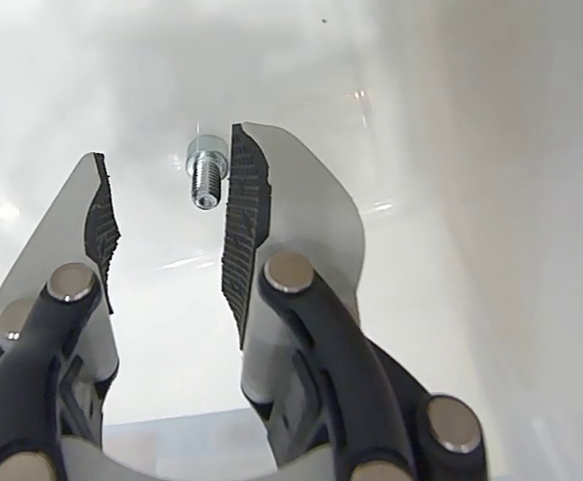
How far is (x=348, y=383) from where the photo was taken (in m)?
0.075

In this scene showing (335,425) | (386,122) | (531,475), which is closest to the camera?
(335,425)

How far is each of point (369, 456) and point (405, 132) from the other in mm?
89

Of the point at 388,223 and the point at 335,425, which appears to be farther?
the point at 388,223

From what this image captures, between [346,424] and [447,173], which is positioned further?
[447,173]

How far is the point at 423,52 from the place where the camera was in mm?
114

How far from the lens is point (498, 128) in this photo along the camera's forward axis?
13.5 cm

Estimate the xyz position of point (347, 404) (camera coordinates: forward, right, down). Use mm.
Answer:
(73, 7, 23)

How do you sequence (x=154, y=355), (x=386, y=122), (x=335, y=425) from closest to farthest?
(x=335, y=425)
(x=386, y=122)
(x=154, y=355)

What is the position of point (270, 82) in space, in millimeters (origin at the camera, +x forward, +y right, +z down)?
(120, -6, -40)

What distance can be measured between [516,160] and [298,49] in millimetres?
73

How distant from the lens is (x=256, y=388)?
0.306 feet

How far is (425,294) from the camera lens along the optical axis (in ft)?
0.634

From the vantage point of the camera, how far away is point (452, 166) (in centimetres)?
14.3

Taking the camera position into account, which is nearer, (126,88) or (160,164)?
(126,88)

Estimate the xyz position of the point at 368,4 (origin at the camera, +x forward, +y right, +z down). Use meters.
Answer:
(0.106, 0.017, -0.053)

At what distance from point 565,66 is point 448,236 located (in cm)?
6.3

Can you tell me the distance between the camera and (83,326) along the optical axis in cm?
7.7

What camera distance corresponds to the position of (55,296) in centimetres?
7.9

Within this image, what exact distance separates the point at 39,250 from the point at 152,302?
10.6 centimetres

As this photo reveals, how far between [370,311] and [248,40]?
0.125m

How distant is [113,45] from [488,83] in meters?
0.095

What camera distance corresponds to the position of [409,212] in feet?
0.521
